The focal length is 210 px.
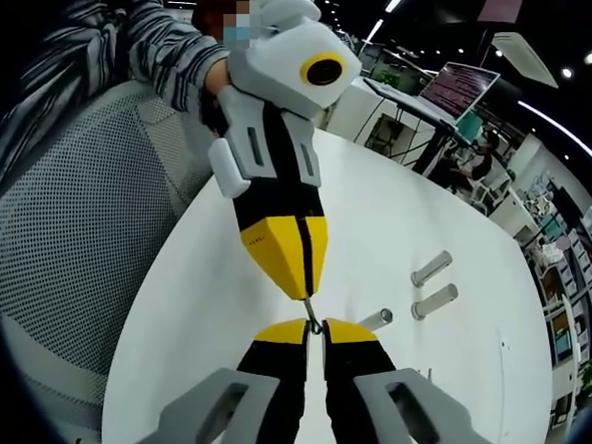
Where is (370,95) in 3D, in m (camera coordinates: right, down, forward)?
(0.630, -1.101, 1.524)

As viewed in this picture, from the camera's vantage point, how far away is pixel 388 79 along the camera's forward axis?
202.7 centimetres

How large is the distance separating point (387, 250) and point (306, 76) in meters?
0.25

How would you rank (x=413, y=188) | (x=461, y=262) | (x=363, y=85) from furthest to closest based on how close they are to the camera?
(x=363, y=85) > (x=413, y=188) > (x=461, y=262)

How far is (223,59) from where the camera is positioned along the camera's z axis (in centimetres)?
11.3

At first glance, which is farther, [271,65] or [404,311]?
[404,311]

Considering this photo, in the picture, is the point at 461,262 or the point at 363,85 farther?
the point at 363,85

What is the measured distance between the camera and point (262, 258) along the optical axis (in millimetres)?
106

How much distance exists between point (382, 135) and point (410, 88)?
3034 millimetres

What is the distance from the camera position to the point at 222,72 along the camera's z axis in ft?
0.37

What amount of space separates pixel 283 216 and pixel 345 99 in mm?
1923

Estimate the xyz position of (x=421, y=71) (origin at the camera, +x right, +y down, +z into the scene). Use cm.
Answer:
(294.9, -365.4, 345.9)

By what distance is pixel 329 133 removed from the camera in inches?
19.82

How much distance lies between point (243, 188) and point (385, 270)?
0.23 meters

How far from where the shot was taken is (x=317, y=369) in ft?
0.52

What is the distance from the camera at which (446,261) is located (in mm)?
214

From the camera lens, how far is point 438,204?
0.45 meters
